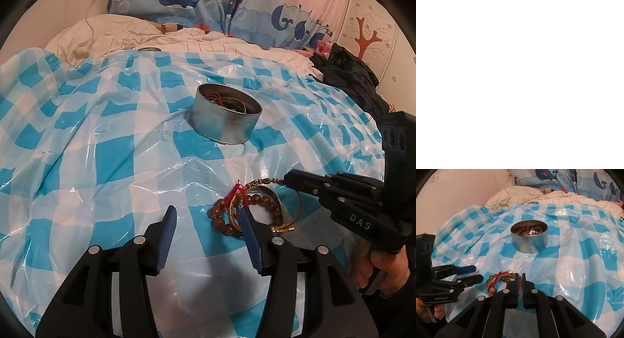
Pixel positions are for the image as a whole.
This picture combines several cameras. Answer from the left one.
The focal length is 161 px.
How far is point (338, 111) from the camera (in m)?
0.424
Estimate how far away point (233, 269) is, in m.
0.116
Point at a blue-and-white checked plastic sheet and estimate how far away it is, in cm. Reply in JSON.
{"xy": [103, 161], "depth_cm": 16.4}
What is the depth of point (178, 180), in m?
0.167
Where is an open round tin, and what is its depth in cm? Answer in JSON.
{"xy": [223, 124], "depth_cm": 19.2}
